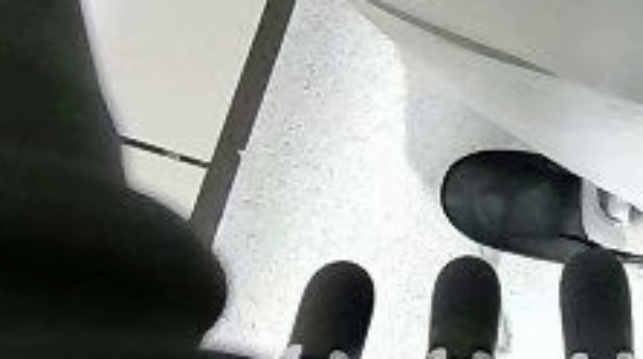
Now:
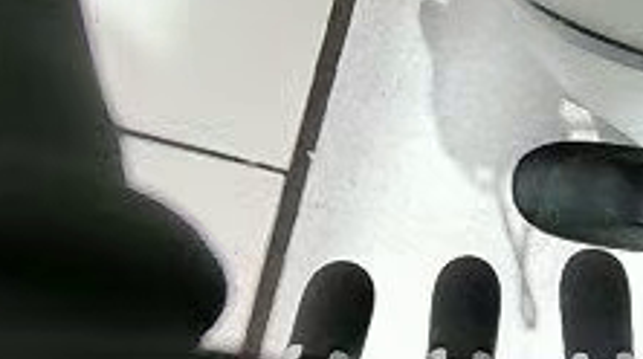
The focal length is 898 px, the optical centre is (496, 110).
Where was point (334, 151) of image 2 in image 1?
[265, 151]
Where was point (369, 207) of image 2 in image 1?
[299, 207]
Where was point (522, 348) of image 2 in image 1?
hidden
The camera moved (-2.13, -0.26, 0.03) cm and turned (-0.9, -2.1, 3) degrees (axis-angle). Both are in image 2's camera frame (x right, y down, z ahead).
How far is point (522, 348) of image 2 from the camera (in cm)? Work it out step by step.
Match in image 1: hidden, so can't triangulate
Estimated depth ≈ 58.2 cm
